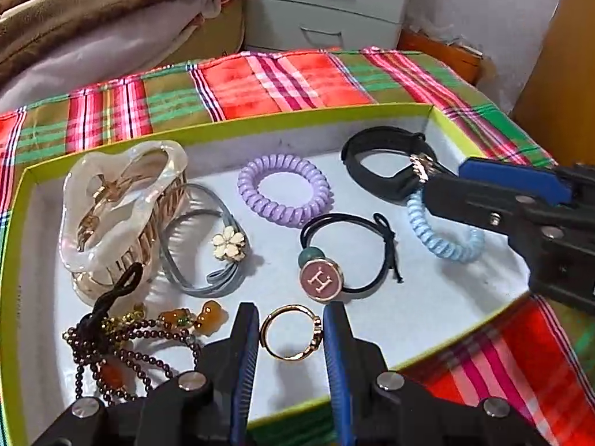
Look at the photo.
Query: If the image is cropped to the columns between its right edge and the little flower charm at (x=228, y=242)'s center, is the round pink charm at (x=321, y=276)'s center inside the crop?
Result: Yes
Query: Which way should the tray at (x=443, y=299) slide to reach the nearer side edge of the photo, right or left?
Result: Right
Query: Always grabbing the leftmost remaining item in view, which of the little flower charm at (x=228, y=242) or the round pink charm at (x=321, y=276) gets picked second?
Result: The round pink charm
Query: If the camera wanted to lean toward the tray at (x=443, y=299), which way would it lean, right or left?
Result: Right
